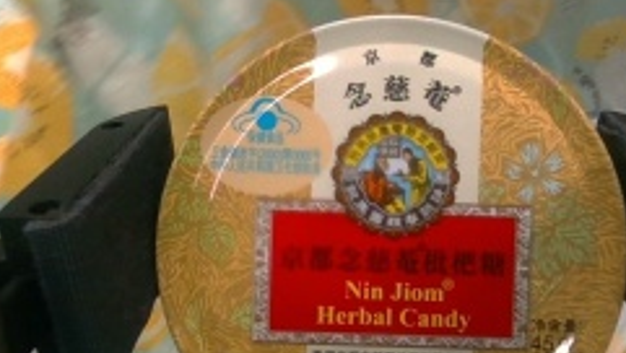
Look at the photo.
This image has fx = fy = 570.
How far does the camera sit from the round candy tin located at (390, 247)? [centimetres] The distance between the lens and the round candy tin located at (390, 247) is 7 cm.
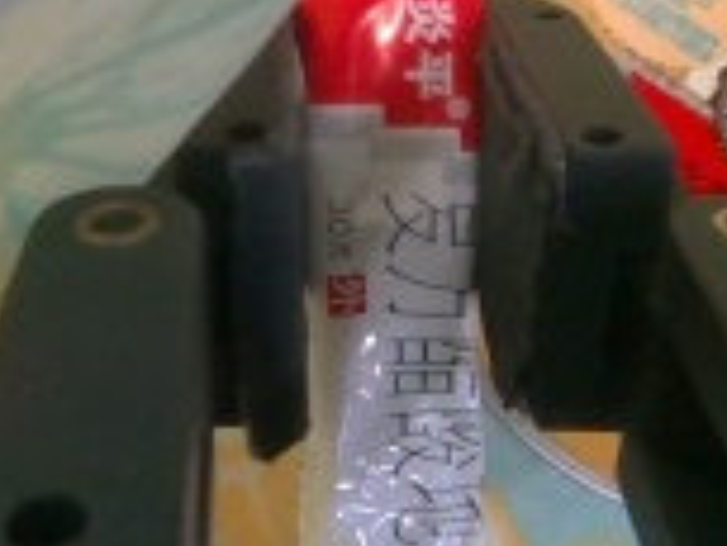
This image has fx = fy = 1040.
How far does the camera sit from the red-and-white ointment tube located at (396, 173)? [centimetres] The distance between the lens and the red-and-white ointment tube located at (396, 173) is 10 cm.
